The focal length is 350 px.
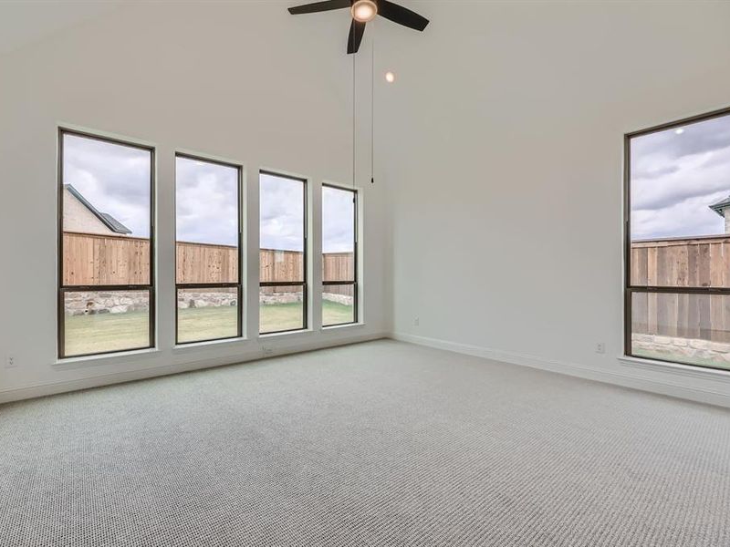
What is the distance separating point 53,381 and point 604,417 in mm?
5102

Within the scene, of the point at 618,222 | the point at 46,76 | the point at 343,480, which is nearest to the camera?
the point at 343,480

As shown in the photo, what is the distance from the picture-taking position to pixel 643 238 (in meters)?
3.96

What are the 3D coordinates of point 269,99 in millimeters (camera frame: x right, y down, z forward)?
(-1332, -2402, 4805)

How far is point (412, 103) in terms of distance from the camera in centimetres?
532

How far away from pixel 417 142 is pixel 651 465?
497 centimetres

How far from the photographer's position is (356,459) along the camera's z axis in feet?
7.52

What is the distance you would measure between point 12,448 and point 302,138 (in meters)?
4.62

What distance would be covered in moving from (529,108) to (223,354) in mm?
4982

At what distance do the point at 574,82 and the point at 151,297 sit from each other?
5.39m

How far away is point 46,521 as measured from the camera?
1.62m

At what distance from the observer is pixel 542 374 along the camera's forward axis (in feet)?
14.4

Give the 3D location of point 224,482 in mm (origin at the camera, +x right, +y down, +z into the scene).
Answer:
(-811, 1204, 1987)

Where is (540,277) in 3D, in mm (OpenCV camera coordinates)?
(2228, 52, 4624)

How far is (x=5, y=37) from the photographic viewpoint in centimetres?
283

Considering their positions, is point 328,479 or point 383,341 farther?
point 383,341

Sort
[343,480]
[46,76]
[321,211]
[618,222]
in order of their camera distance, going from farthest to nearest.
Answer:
[321,211] → [618,222] → [46,76] → [343,480]

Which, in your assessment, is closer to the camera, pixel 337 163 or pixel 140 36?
pixel 140 36

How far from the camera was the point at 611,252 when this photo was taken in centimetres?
408

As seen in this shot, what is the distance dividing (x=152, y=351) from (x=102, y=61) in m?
3.13

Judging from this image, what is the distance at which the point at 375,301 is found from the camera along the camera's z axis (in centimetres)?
636

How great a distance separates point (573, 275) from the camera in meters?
4.36

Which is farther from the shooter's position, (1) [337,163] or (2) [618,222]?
(1) [337,163]
